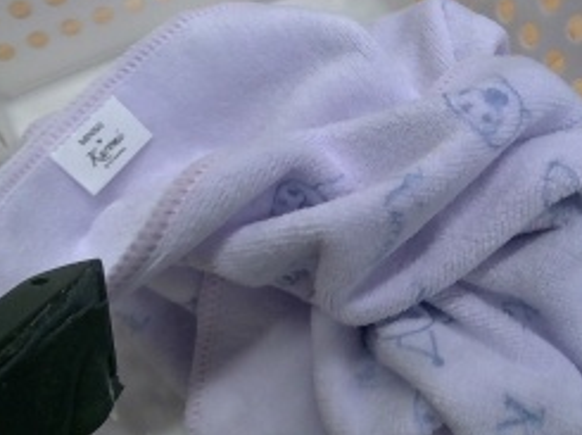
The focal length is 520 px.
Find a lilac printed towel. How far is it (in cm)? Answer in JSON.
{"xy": [374, 229], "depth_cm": 11.7}
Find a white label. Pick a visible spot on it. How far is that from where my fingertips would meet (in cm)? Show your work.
Where the fingertips would meet: pixel (357, 303), depth ≈ 11.4 cm
White label: pixel (108, 139), depth ≈ 16.5 cm
Forward = object depth − fingertip depth = 16.5 − 11.4 = 5.1 cm
Right of the fingertips ≈ -7.6 cm
Down from the fingertips ≈ -4.9 cm
Total distance = √(forward² + right² + down²) = √(5.1² + (-7.6)² + (-4.9)²) = 10.4 cm
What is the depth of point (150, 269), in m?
0.126
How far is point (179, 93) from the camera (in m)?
0.172
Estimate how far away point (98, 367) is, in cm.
8.3
